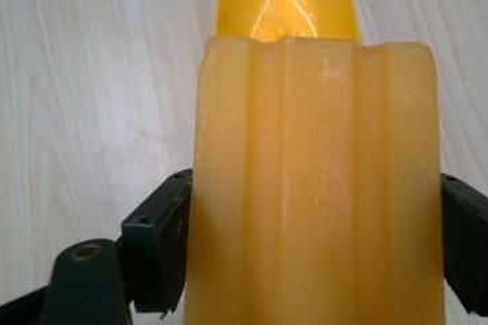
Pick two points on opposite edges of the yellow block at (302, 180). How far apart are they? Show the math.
True size ≈ 6.8 cm
Endpoints: (194, 180), (438, 180)
Size in the image = 438 - 194 = 244 px
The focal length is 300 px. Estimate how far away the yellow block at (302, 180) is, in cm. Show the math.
Depth = focal length · true size / size in the image = 300 · 6.8 / 244 = 8.4 cm
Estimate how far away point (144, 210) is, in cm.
7.1
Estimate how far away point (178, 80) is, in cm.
20.6
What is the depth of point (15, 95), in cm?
19.9
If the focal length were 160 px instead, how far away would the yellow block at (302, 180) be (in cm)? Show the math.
Depth = focal length · true size / size in the image = 160 · 6.8 / 244 = 4.5 cm
